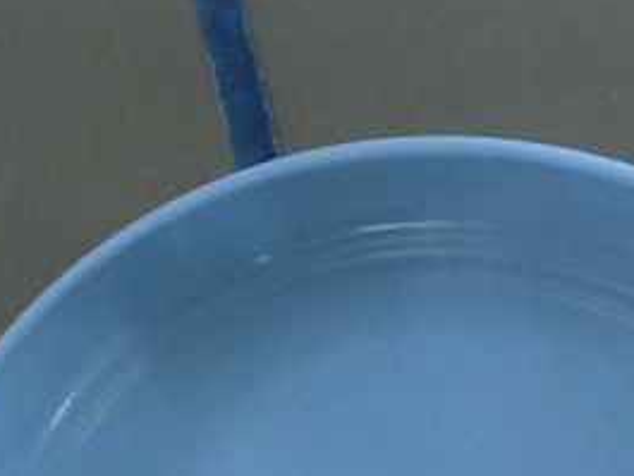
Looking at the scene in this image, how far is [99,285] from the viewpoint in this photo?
19.6 cm

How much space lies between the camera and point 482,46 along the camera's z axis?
0.204m

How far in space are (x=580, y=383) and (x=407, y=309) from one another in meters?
0.033

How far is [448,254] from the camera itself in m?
0.191

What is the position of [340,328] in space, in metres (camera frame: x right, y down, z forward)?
(0.004, 0.017, 0.200)

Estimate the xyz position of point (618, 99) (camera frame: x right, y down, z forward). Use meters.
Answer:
(0.053, -0.025, 0.195)

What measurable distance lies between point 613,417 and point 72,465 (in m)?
0.100

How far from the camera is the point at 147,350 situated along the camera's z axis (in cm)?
20.4

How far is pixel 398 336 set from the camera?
0.646 feet

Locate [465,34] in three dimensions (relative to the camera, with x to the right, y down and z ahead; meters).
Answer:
(0.027, -0.037, 0.206)

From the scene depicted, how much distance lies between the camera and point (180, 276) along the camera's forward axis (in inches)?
7.76

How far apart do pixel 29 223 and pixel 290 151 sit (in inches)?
2.25

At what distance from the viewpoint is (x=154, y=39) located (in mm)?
226

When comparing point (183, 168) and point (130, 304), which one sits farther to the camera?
point (183, 168)

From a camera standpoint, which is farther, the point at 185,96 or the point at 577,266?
the point at 185,96

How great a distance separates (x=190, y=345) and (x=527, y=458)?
0.065 meters

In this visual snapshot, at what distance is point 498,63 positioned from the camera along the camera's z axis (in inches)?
7.99

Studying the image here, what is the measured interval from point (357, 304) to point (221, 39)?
0.201ft

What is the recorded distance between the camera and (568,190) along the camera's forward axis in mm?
172

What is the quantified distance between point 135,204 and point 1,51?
45 mm
